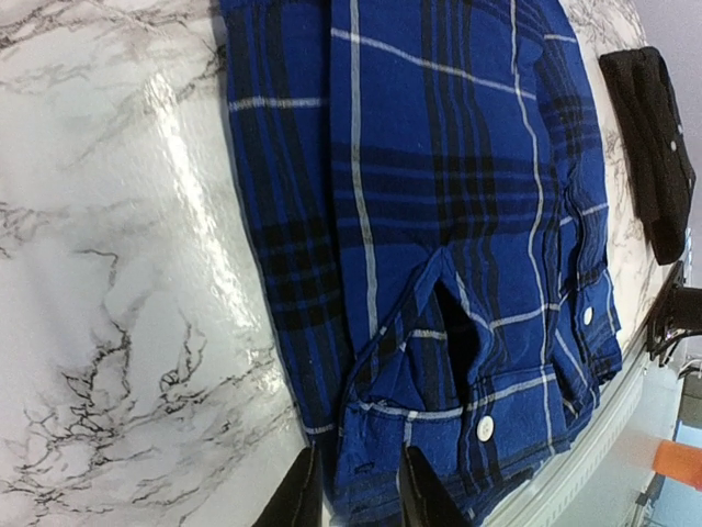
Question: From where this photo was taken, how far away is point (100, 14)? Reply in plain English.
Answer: Measured from the camera, point (100, 14) is 0.092 m away.

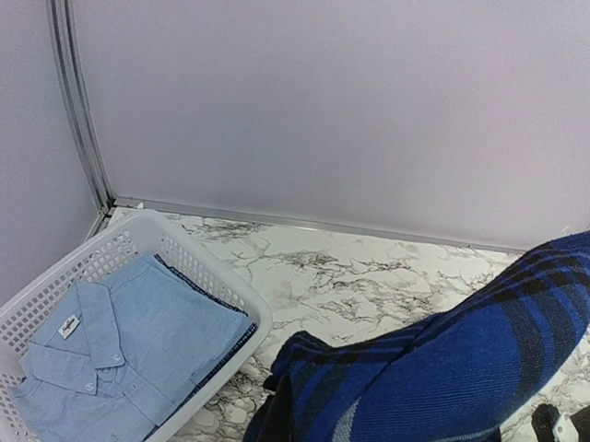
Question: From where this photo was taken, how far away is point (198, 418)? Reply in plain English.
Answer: Measured from the camera, point (198, 418) is 0.330 m away.

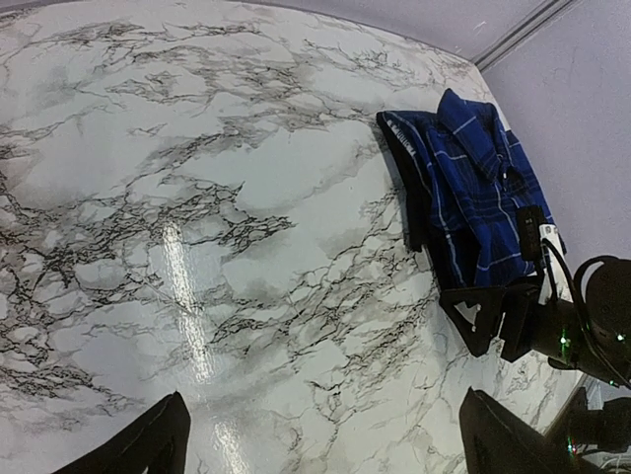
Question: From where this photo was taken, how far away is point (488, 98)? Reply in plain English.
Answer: Measured from the camera, point (488, 98) is 0.593 m away.

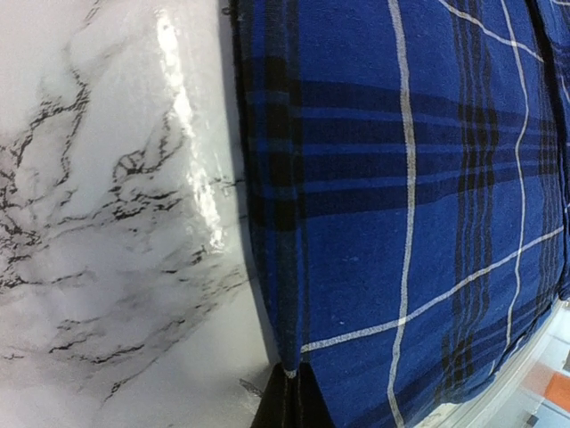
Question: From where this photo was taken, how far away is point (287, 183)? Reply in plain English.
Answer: Measured from the camera, point (287, 183) is 0.077 m away.

